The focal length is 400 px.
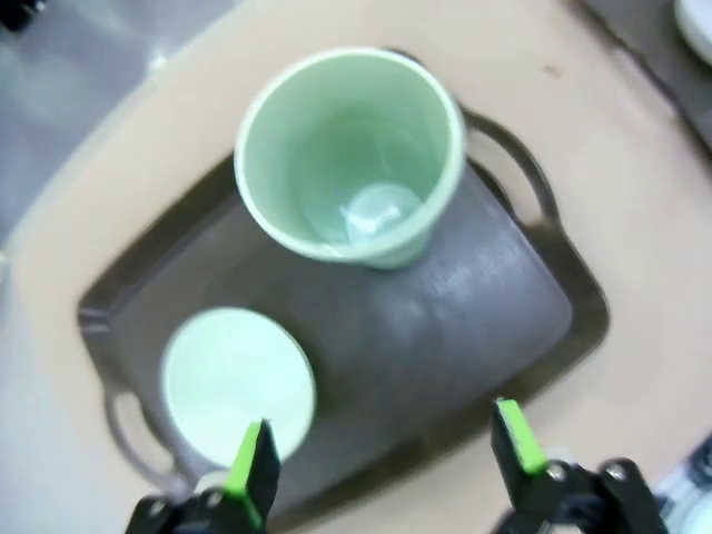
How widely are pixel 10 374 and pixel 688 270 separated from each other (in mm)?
681

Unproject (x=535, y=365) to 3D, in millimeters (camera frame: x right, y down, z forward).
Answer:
(142, 68, 280)

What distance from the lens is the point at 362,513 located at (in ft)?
0.951

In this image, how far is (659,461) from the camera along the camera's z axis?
0.248 m

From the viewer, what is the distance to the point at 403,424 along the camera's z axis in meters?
0.287

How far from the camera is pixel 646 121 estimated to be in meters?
0.274

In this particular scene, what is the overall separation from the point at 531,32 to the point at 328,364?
1.149ft

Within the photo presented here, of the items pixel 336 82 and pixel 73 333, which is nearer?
pixel 336 82

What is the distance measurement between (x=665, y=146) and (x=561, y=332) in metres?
0.200

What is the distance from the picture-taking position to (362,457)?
28.6 centimetres

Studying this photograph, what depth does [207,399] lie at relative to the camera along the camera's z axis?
0.265 metres

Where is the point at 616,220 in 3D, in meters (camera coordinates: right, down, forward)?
(0.218, -0.045, 0.277)

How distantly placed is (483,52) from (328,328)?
10.92 inches

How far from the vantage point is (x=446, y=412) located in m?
0.284

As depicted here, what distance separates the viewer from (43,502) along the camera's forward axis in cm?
31.7

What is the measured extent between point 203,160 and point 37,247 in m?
0.212

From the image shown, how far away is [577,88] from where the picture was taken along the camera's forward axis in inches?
11.47

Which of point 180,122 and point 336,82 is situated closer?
point 336,82

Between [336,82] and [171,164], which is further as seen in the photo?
[171,164]

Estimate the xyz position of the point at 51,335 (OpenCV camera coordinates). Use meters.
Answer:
(-0.295, 0.059, 0.322)

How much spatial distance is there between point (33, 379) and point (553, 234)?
508 mm
